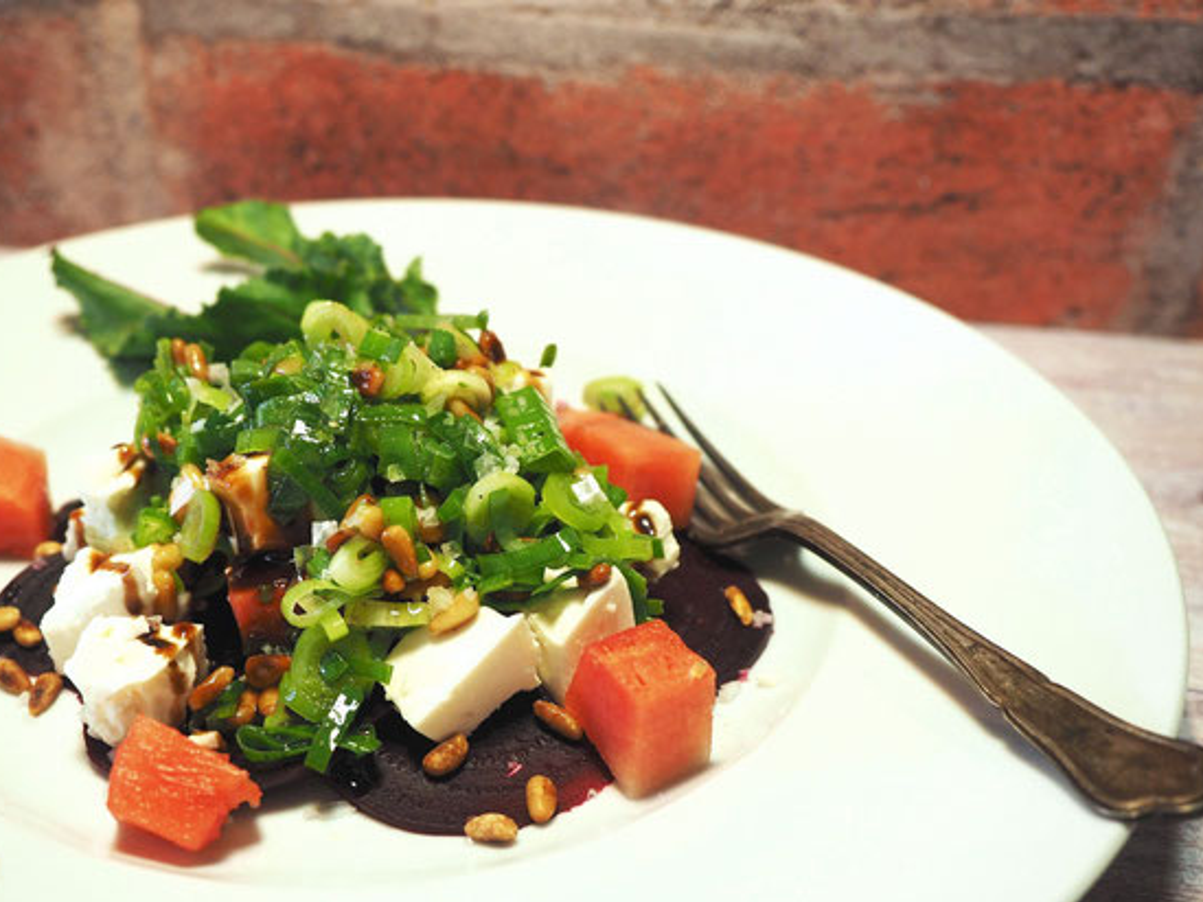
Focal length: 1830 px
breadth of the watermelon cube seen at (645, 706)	2.1cm.
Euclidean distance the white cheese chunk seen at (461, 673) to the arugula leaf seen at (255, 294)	10.7cm.
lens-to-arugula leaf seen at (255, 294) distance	33.1cm.
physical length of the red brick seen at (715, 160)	22.8cm.
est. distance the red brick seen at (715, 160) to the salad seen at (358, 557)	18.7cm.
